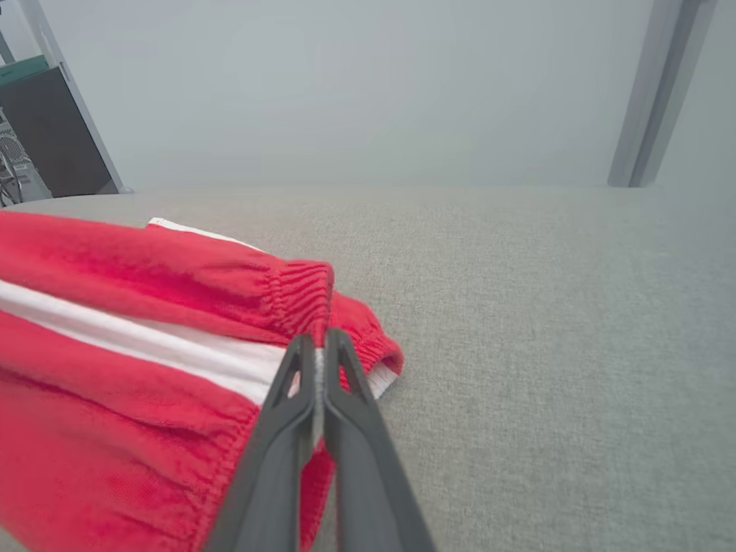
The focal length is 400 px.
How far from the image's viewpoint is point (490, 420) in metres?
0.193

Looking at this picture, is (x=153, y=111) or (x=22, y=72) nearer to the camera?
(x=153, y=111)

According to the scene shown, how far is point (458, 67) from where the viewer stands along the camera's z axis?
1.879ft

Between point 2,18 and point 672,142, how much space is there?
167.8 cm

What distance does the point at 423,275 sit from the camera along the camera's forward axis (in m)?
0.277

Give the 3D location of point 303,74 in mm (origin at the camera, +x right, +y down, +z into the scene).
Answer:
(-100, -312, 608)

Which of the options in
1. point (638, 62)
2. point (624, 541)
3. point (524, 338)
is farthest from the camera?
point (638, 62)

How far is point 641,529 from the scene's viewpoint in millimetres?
159

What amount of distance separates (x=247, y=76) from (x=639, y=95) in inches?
21.80

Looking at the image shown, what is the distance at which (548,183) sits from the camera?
65.4 centimetres

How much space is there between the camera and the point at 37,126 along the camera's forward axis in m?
0.994

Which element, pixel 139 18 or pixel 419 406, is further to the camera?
pixel 139 18

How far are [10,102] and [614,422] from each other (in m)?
1.378

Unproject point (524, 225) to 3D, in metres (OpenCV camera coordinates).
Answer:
(0.120, -0.039, 0.329)

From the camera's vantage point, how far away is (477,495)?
0.169 metres

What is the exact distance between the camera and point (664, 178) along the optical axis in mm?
621

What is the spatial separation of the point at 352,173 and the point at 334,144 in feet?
0.189

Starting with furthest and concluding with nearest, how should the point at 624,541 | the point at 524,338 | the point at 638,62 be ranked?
the point at 638,62 → the point at 524,338 → the point at 624,541

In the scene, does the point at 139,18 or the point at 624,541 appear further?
the point at 139,18

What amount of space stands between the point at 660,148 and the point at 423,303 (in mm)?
536

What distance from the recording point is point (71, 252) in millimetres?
152

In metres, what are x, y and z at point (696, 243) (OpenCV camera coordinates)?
(0.224, -0.022, 0.301)

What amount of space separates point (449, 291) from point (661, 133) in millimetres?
511
